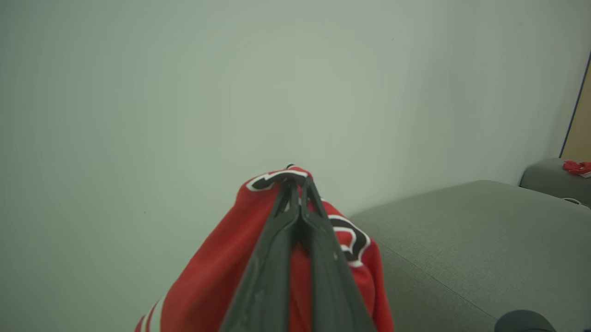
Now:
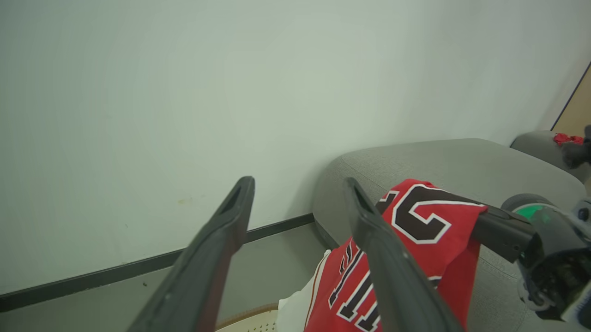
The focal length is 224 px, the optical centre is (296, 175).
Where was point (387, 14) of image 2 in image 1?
[374, 96]
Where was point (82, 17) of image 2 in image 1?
[129, 140]
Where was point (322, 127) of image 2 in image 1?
[330, 194]
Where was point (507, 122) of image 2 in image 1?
[511, 159]
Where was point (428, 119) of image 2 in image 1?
[430, 170]
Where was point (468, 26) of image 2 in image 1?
[449, 89]
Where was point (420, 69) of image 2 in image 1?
[412, 131]
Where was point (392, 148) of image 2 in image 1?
[399, 205]
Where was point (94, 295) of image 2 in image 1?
out of view
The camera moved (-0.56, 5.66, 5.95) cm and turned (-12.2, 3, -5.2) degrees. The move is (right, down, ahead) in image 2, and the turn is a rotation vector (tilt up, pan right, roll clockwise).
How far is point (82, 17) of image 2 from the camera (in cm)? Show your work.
Match in image 1: (129, 140)
Lens distortion: too large to triangulate
Depth: about 30.4 cm
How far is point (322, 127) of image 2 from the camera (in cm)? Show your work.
Match in image 1: (330, 194)
Lens distortion: small
With the camera's turn undone = (330, 194) rotated by (12.2, -3, 5.2) degrees = (318, 149)
Parallax in y = 149 - 127 = 22 px
Pixels from centre = 149 - 175 = -26 px
Depth = (focal length * move down - pixels from centre * move ahead) / parallax = (224 * 5.66 - (-26) * 5.95) / 22 = (1267.84 - (-154.7)) / 22 = 1422.54 / 22 = 64.7 cm
